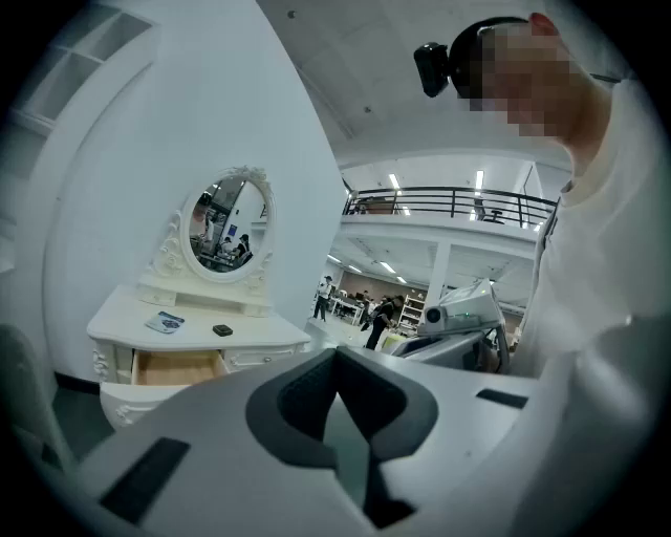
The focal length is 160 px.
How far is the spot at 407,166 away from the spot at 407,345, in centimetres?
578.5 cm

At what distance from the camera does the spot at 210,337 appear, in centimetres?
48.6 cm

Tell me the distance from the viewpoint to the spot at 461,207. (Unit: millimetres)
2620 mm

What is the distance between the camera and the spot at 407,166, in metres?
4.277 m

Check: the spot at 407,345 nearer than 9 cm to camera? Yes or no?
No

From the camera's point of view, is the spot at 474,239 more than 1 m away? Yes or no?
Yes

